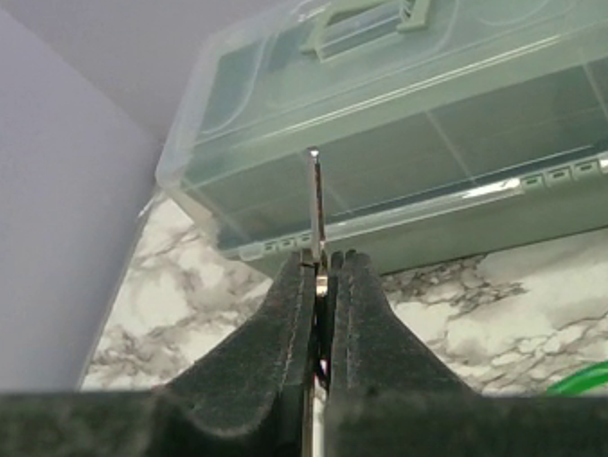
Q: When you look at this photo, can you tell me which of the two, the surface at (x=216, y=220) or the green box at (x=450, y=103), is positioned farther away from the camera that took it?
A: the surface at (x=216, y=220)
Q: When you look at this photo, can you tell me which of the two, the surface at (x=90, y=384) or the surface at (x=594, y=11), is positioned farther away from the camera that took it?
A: the surface at (x=90, y=384)
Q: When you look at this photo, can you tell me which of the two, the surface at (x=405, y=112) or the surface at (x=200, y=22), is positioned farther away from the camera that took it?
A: the surface at (x=200, y=22)
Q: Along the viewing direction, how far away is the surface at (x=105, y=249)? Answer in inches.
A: approximately 39.6 inches
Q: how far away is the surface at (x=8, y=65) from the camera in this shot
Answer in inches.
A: approximately 36.6 inches
